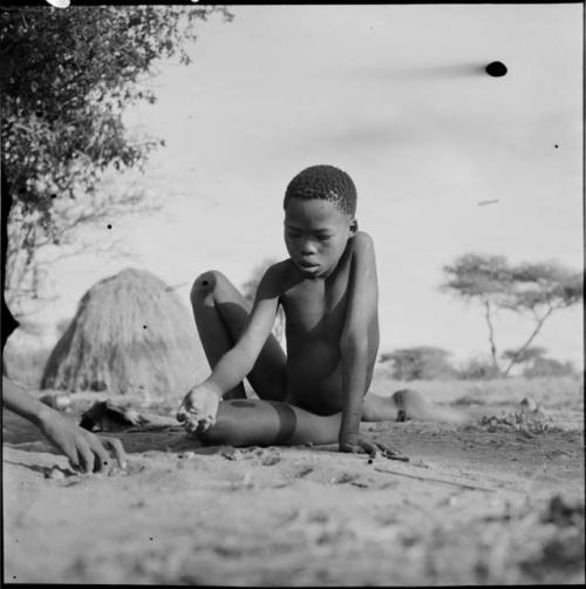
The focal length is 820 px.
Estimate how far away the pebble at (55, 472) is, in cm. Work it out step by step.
Edge pixels: (44, 473), (65, 473)
True span ≈ 5.5 cm
Span in pixels = 65 − 44 = 21 px
Depth = focal length × true span / span in pixels = 820 × 5.5 / 21 = 214.8 cm
